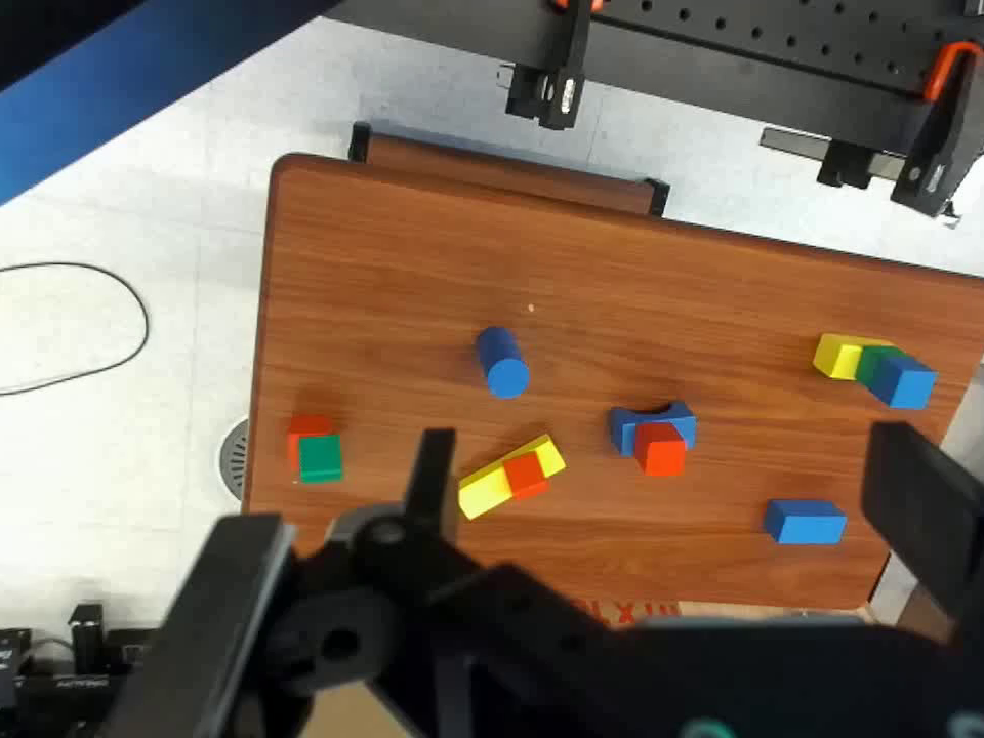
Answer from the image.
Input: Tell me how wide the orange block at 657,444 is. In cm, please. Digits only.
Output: 3.7
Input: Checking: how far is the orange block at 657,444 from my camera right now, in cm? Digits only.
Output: 55.2
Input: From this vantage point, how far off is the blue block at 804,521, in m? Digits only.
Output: 0.649
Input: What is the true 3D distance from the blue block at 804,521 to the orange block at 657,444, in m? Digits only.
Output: 0.188
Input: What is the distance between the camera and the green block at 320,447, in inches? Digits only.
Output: 21.3
